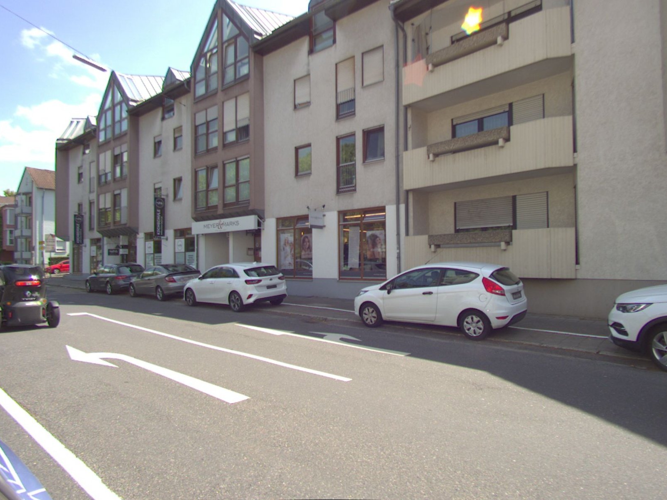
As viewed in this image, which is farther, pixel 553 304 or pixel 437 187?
pixel 437 187

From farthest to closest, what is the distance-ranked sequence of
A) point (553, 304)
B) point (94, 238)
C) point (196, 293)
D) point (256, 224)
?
1. point (94, 238)
2. point (256, 224)
3. point (196, 293)
4. point (553, 304)

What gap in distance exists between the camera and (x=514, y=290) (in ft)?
26.2

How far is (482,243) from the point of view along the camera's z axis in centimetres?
1161

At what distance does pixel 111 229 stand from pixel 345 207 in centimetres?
1911

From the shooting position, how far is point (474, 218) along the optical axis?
44.1ft

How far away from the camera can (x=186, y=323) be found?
11.1 metres

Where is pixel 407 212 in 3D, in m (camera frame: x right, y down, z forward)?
(2.44, -1.21, 13.79)

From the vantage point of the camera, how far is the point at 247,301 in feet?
40.9

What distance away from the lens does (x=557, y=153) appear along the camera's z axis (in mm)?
10488

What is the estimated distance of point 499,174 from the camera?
11434 mm

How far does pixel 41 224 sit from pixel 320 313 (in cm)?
5313

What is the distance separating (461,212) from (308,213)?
6144 mm

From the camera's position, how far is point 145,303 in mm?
17674

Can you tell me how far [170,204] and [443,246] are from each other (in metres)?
17.1

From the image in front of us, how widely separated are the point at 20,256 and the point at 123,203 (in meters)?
41.4

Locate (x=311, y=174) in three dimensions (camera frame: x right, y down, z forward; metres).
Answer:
(-0.92, -3.00, 16.92)

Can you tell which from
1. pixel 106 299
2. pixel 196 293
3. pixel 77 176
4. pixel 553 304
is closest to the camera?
pixel 553 304

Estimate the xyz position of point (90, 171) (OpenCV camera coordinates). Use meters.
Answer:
(-18.39, -5.75, 31.40)

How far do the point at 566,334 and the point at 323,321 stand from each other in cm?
573

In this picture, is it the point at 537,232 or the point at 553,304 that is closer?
the point at 553,304

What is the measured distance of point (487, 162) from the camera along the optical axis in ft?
38.4

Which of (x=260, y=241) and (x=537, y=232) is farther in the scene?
(x=260, y=241)
